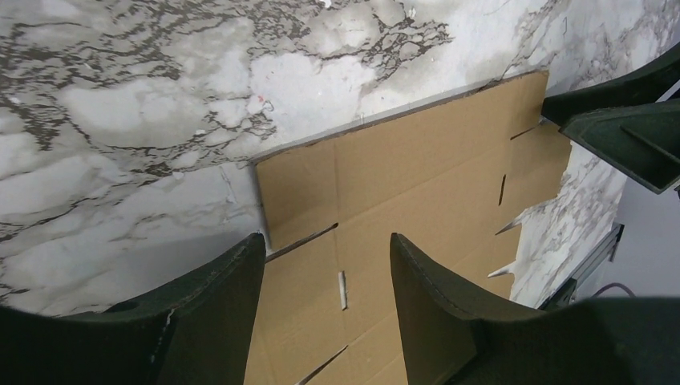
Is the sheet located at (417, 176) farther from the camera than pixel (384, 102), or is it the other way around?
The sheet located at (417, 176)
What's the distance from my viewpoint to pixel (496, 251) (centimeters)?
Approx. 32.5cm
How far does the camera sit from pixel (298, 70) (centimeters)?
Approx. 14.4cm
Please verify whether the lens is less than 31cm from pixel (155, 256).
Yes
